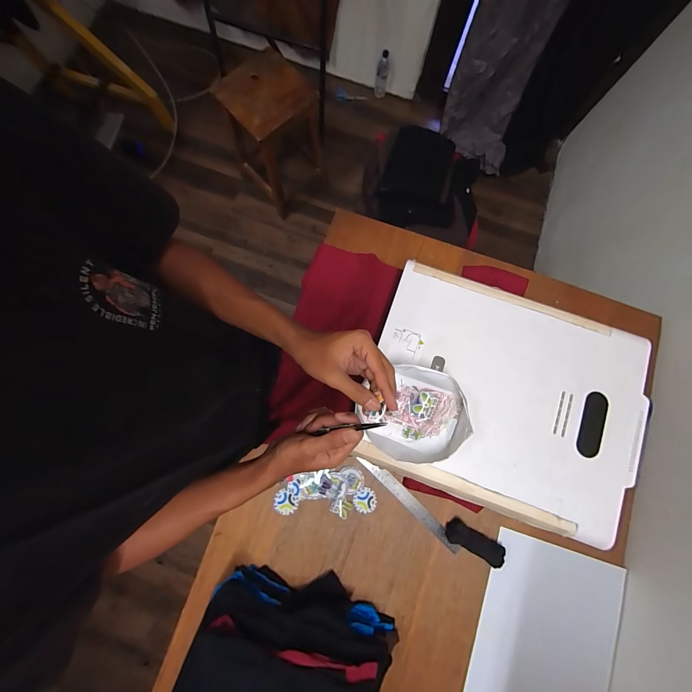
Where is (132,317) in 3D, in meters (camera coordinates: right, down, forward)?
(-0.190, -0.025, 0.271)

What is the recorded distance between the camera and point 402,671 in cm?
64.7

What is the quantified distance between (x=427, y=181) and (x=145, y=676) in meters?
2.281

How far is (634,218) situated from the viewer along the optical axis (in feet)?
5.136

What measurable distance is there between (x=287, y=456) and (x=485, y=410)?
39.9cm

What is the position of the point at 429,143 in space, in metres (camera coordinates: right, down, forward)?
(0.285, -0.690, 1.040)

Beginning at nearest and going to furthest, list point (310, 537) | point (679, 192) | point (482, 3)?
point (310, 537), point (482, 3), point (679, 192)

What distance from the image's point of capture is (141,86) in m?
1.464

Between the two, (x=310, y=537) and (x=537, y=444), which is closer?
(x=537, y=444)

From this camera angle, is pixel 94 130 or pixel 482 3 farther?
pixel 94 130

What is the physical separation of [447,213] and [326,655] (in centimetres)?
117.8

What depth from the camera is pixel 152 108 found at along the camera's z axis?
1.553 m

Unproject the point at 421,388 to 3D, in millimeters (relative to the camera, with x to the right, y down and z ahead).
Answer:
(141, 78, 566)

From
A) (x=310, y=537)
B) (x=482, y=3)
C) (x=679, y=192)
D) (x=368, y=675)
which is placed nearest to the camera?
(x=368, y=675)

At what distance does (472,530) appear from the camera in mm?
689

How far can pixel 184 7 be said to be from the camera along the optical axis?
166.4 cm

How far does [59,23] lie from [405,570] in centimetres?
240.6

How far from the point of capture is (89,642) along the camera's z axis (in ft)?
4.347

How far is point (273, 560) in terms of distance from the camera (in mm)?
672

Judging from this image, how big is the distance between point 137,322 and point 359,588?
0.712 m

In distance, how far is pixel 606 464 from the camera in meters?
0.553

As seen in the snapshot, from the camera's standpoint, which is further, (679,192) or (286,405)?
(679,192)

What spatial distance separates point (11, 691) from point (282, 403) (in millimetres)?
529
